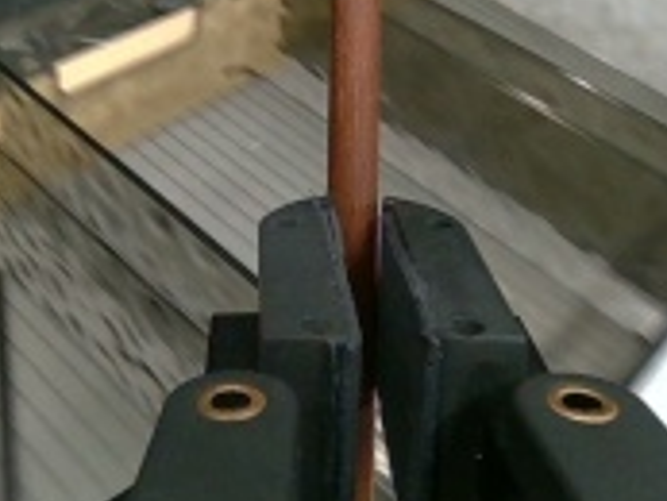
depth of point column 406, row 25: 38.7 cm
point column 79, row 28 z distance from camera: 35.3 cm
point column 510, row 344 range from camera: 7.8 cm
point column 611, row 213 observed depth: 36.1 cm
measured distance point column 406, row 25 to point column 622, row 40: 17.2 cm
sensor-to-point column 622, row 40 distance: 49.3 cm
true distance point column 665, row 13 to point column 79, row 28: 31.8 cm
